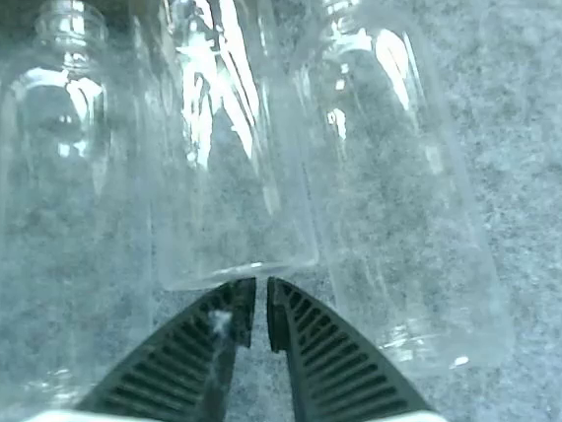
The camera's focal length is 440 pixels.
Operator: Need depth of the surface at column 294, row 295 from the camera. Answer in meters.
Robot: around 0.117 m
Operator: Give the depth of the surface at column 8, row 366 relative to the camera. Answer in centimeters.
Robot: around 13.6 cm
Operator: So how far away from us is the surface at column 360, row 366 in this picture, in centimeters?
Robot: around 9.2 cm
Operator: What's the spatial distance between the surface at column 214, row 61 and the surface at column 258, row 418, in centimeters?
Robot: around 11.4 cm
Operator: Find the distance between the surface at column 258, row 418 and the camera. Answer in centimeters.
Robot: around 13.3 cm
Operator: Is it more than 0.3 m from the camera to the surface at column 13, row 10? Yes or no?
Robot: no
